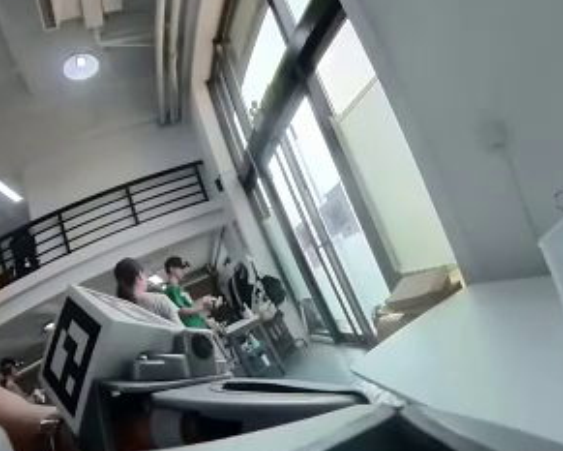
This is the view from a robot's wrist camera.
The surface at (525, 8) nearer to the lens than the surface at (418, 297)? True or false?
True.
The surface at (204, 223) nearer to the lens than the surface at (552, 4)? True or false?
False.
The surface at (387, 115) nearer to the lens than the surface at (488, 82)? True or false?
False.
I'd like the distance from the camera to the surface at (180, 30). Report lengths in millimetres.
4164mm.
